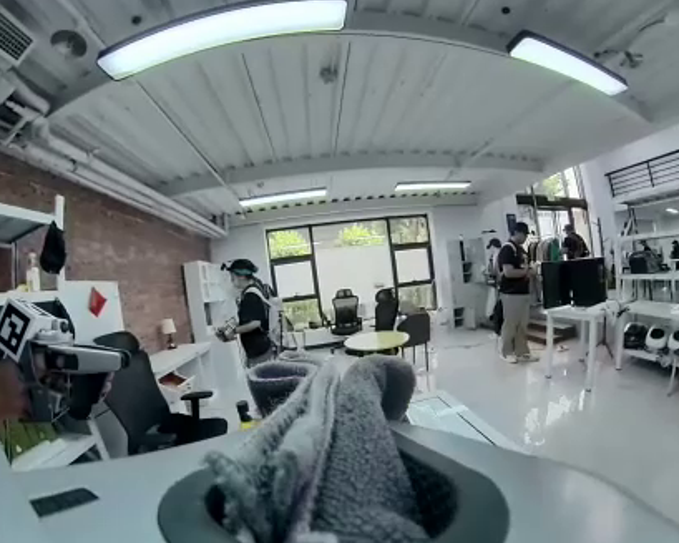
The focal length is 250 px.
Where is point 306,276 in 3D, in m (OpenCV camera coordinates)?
(-0.685, 0.099, 5.167)

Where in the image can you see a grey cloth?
(336, 490)

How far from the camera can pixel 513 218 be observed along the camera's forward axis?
17.612 feet

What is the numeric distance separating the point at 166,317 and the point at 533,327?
6004mm

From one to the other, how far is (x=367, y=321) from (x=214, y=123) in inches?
164.77

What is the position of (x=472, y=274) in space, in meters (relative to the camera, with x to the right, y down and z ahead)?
(2.813, 0.038, 4.992)

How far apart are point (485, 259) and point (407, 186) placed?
2.644 metres

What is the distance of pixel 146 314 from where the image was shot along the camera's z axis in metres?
2.590

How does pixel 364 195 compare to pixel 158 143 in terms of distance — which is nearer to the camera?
pixel 158 143

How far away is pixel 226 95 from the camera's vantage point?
73.17 inches

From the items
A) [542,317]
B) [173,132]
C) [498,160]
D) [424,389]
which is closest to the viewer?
[173,132]

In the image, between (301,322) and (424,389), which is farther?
(301,322)

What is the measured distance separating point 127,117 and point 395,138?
292.2cm

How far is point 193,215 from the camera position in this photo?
3.439 meters

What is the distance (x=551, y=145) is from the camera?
9.961 feet

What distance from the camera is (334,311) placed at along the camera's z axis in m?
4.946

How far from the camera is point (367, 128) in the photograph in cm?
275.5

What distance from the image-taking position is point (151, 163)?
8.166ft
